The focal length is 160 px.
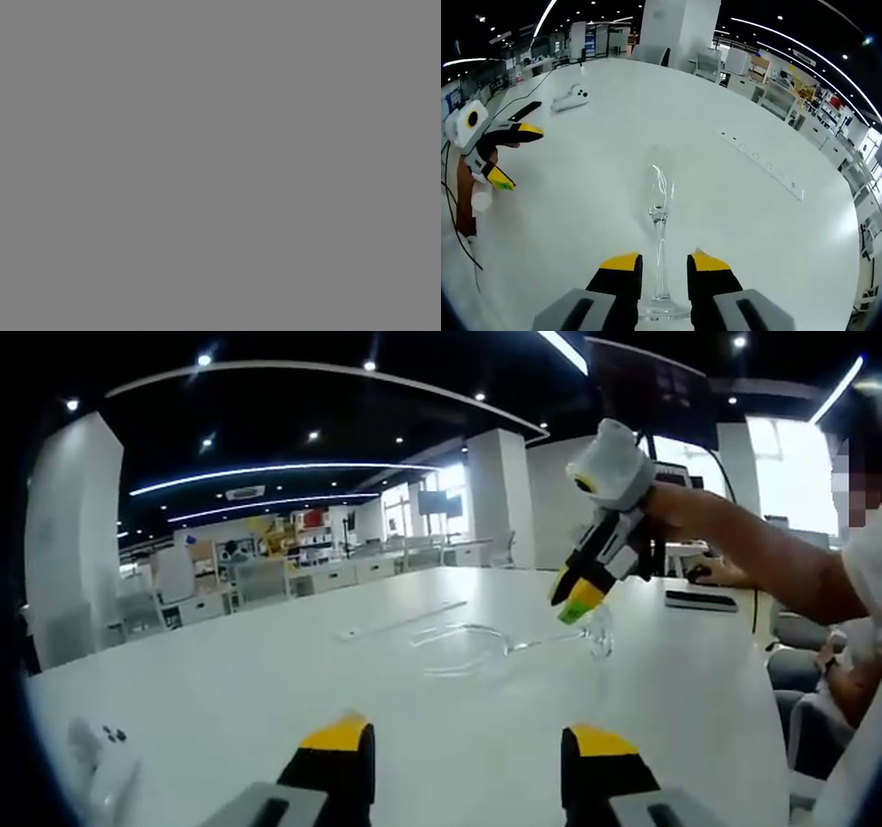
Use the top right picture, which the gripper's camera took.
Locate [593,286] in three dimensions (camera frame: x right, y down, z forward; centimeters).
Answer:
(-3.7, 6.3, 6.0)

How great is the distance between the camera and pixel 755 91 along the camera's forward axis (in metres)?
1.72

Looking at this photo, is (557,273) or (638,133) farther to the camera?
(638,133)

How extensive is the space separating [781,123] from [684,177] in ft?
2.49

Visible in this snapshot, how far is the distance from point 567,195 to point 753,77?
278.0 centimetres

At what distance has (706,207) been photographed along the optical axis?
237mm

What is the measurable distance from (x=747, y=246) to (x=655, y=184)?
0.592 ft

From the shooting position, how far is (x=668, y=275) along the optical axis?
0.521 ft

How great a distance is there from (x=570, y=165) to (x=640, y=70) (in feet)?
2.90

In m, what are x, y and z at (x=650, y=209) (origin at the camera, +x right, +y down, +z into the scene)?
(-0.016, 0.065, 0.224)

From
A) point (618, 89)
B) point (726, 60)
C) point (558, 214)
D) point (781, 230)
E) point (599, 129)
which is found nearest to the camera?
point (558, 214)

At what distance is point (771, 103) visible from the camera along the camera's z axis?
5.172ft

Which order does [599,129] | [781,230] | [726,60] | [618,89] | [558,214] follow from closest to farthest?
1. [558,214]
2. [781,230]
3. [599,129]
4. [618,89]
5. [726,60]

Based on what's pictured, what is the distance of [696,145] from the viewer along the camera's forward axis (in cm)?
35.0

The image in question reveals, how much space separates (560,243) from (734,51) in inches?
98.74

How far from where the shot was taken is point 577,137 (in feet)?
1.07

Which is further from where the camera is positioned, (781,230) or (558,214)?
(781,230)

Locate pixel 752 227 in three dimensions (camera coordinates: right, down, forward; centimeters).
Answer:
(15.0, 10.1, 21.6)

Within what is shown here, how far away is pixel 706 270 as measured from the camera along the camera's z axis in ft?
0.23

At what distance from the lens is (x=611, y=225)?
0.20 meters

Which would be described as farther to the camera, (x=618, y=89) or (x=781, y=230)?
(x=618, y=89)

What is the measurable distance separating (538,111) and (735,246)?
26.80 inches

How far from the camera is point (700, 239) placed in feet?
0.65
